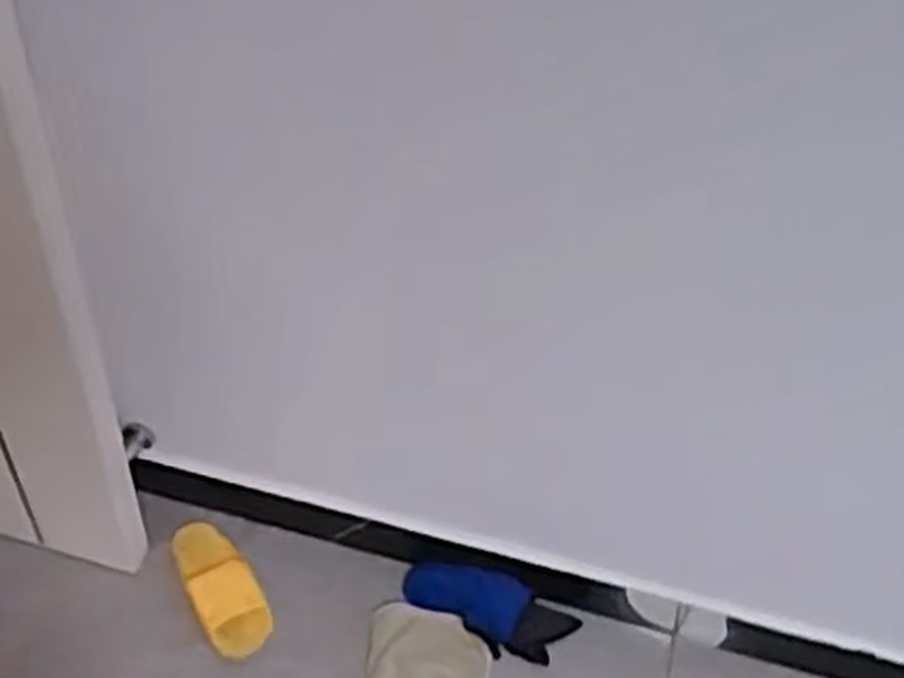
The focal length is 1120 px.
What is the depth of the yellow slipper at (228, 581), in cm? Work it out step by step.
Edge pixels: (189, 522), (254, 653)
Actual size across the line of sight ≈ 19.6 cm
Apparent size = sqrt((254 - 189)^2 + (653 - 522)^2) = 146 px
Depth = focal length * actual size / apparent size = 1120 * 19.6 / 146 = 150.4 cm
